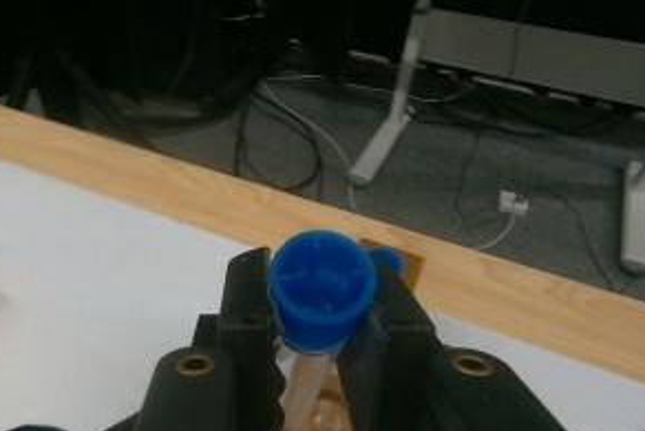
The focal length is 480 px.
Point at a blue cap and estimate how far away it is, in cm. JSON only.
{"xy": [321, 264], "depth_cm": 8.8}
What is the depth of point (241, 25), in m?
1.630
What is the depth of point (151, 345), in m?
0.310
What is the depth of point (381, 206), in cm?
138.8
